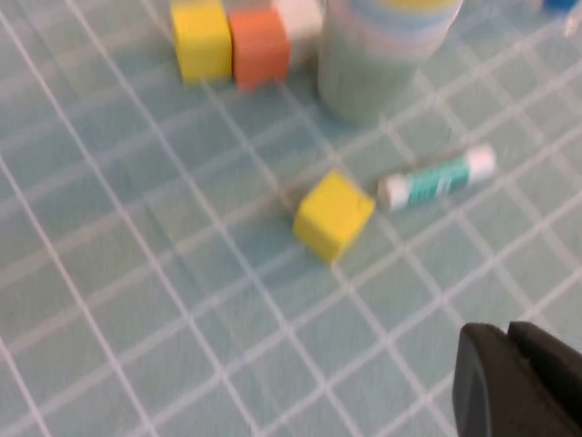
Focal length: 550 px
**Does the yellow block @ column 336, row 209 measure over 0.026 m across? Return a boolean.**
True

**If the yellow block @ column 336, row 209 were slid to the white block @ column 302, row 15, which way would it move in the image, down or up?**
Up

